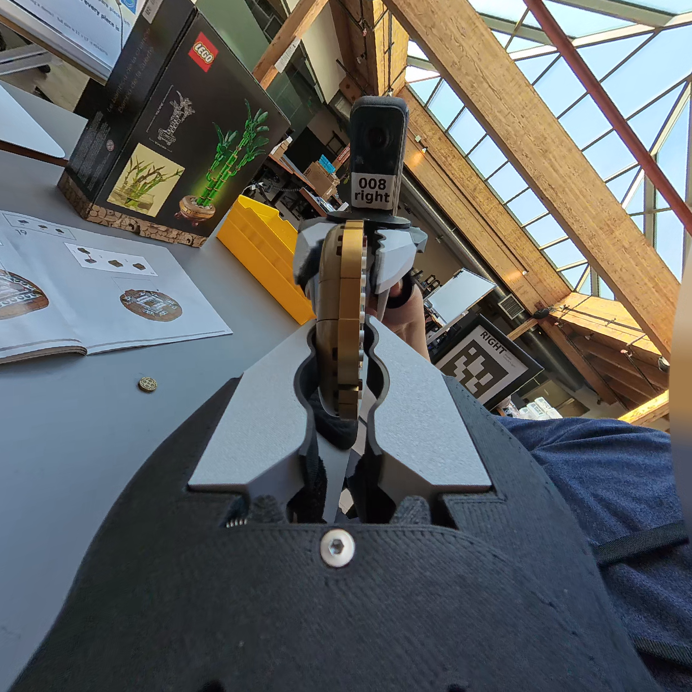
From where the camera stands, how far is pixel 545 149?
11.973 feet

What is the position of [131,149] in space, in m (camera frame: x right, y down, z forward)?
(-0.247, -0.227, 0.334)

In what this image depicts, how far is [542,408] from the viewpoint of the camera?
452.8 centimetres

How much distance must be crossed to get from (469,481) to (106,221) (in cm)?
50.0

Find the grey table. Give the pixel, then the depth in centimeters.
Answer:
(75, 430), 21.3 centimeters

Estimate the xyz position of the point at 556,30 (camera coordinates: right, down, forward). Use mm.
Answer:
(2392, -3585, 3303)

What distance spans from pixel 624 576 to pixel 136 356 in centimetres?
45.3

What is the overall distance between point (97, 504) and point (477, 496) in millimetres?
248

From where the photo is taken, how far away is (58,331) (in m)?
0.234

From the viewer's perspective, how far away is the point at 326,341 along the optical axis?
0.365 ft

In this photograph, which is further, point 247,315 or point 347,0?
point 347,0

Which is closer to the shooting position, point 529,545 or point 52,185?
point 529,545

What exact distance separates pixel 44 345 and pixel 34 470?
0.304 feet

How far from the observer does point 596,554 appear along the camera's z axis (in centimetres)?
23.3

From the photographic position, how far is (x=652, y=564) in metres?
0.217

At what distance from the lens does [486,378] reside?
2.795 ft

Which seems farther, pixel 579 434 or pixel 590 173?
pixel 590 173

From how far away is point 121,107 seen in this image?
31.9cm
